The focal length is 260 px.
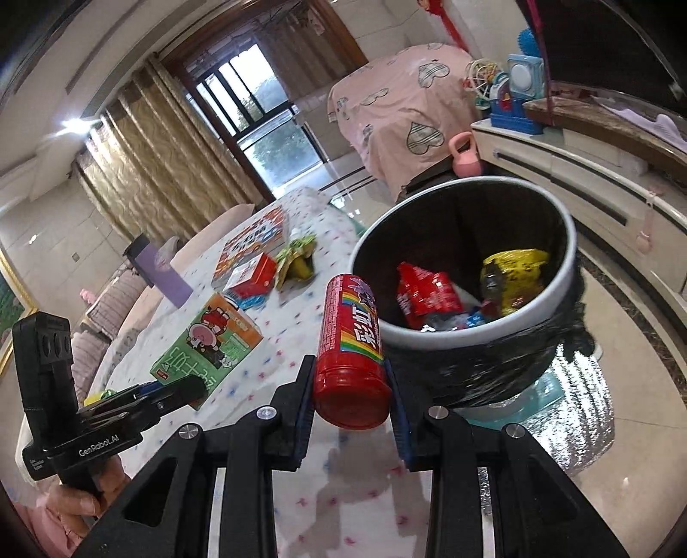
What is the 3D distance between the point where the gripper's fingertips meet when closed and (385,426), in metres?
0.06

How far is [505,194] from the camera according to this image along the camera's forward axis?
0.731 feet

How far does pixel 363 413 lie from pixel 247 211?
2.23m

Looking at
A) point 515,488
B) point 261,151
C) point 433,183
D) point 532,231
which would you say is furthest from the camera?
point 261,151

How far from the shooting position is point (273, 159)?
11.015 feet

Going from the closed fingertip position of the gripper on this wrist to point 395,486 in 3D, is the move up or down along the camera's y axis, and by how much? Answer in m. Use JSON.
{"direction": "down", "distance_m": 0.073}

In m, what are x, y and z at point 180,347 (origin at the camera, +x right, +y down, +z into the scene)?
(-0.118, 0.037, 0.156)

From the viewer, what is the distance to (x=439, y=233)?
0.30m

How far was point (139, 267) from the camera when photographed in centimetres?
44.9

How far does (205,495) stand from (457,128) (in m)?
1.55

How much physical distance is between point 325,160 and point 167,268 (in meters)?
3.48

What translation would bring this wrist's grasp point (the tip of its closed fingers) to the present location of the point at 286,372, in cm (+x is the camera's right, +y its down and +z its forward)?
(-5.8, 3.6, 10.2)

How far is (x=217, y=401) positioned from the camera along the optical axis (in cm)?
24.8

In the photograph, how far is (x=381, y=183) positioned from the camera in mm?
1817

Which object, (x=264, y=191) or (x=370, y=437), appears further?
(x=264, y=191)

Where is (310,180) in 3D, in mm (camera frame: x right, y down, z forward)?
(-497, -1460, 3150)

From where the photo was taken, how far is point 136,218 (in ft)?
6.59

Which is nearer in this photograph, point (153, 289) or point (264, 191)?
point (153, 289)

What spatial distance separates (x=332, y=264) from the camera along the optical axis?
31.4cm

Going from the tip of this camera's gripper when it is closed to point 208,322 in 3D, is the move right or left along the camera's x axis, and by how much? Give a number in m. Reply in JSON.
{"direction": "left", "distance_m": 0.097}

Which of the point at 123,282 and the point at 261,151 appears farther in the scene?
the point at 261,151

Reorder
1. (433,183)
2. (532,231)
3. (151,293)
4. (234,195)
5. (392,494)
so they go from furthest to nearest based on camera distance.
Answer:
(234,195) > (151,293) > (433,183) > (532,231) > (392,494)

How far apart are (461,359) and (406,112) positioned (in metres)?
1.42

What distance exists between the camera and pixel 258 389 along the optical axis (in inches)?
9.14

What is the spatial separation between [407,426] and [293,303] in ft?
0.81

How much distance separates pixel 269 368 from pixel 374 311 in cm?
16.1

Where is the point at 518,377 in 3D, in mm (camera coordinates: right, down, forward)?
(126, 61, 159)
